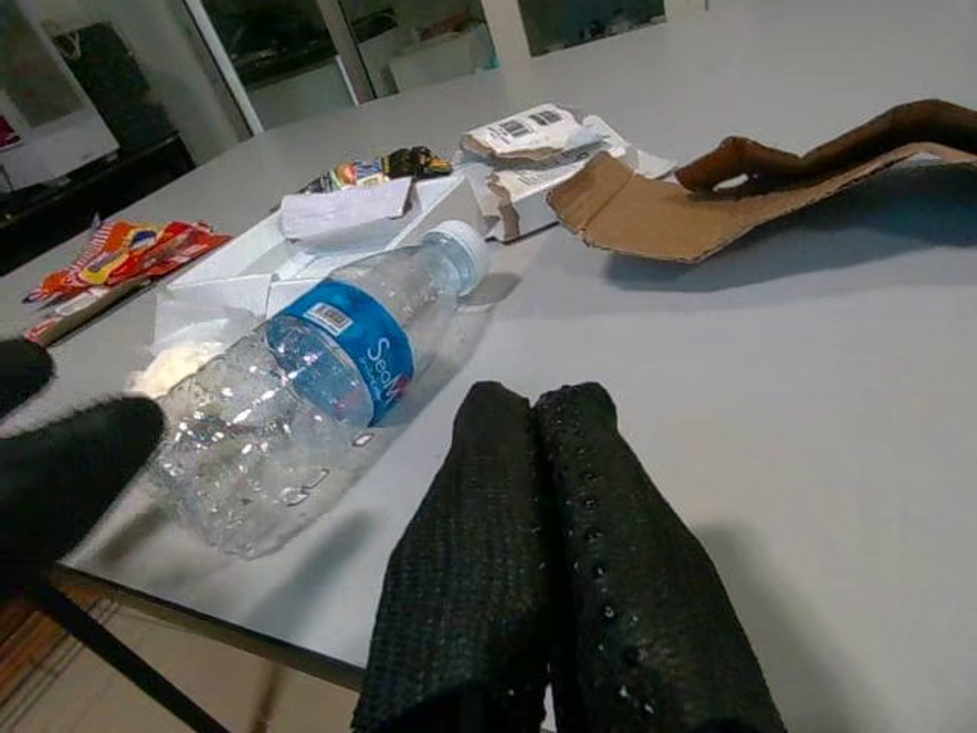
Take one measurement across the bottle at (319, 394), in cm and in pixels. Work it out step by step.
Physical span: about 15.2 cm
Endpoints: (172, 508), (487, 266)
Span in the image = sqrt((487 - 172)^2 + (508 - 266)^2) = 397 px
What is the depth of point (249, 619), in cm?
17.4
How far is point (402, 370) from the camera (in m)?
0.22
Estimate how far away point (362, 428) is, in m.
0.22
